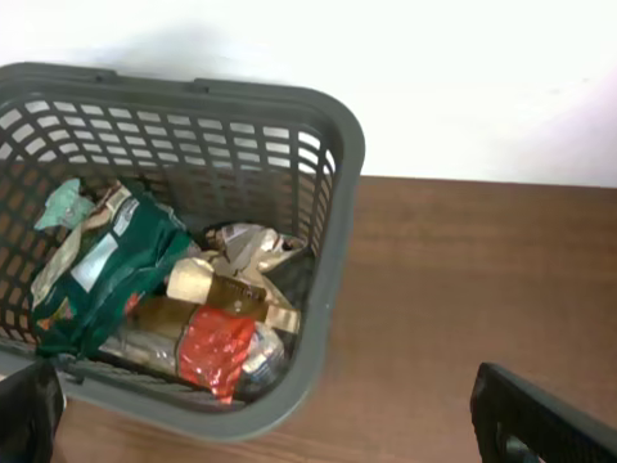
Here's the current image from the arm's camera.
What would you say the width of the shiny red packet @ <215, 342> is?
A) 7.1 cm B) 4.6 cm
A) 7.1 cm
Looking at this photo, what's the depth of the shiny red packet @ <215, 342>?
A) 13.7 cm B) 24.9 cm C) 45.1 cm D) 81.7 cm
C) 45.1 cm
